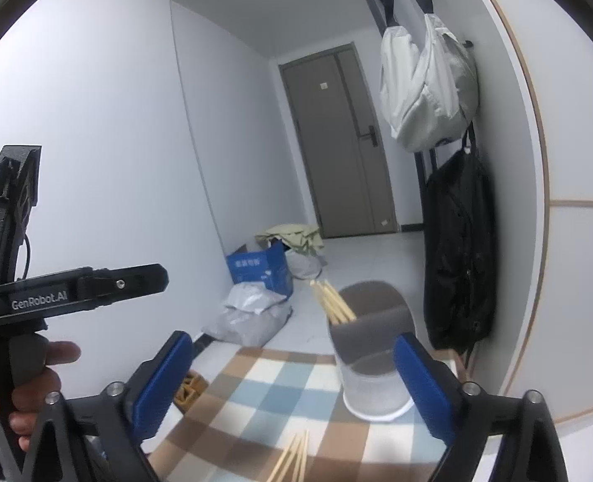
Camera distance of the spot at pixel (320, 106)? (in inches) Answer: Roughly 93.8 in.
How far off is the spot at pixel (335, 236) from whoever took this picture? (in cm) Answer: Approximately 280.6 cm.
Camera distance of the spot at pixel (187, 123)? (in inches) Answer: Depth: 52.6 in.
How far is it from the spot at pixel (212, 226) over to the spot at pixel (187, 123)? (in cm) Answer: 66.4 cm or so.
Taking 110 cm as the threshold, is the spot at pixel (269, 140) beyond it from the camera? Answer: yes
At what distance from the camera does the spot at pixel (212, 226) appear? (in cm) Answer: Depth: 146.8 cm.
